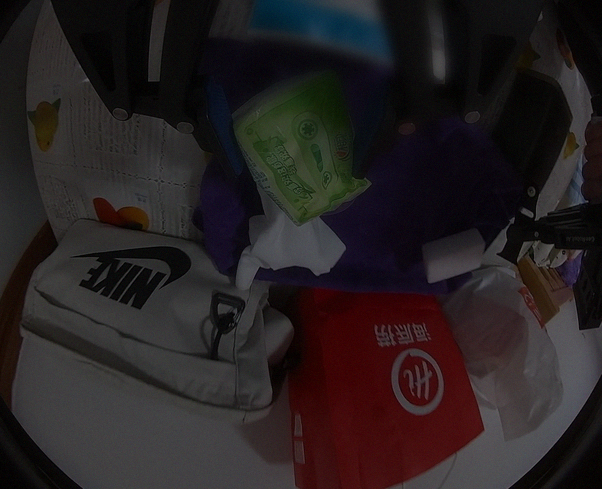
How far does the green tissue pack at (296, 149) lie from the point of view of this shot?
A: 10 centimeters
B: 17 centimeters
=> A
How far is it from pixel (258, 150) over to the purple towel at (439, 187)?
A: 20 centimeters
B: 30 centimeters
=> A
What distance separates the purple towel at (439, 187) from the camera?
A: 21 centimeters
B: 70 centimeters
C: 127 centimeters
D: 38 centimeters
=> A
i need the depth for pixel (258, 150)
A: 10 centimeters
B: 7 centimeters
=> A
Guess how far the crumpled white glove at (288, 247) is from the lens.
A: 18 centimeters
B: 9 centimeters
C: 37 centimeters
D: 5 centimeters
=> A
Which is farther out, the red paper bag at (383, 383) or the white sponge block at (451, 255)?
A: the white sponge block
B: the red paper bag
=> A
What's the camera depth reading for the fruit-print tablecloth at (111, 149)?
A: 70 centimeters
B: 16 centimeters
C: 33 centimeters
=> B
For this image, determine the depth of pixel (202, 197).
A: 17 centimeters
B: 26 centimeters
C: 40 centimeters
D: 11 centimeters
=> A
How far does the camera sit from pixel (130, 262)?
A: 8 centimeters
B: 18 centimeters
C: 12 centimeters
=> B
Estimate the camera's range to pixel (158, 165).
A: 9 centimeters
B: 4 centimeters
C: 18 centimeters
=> C
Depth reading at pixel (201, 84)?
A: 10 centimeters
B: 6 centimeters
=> B
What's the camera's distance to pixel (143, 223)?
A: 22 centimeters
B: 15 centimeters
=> A
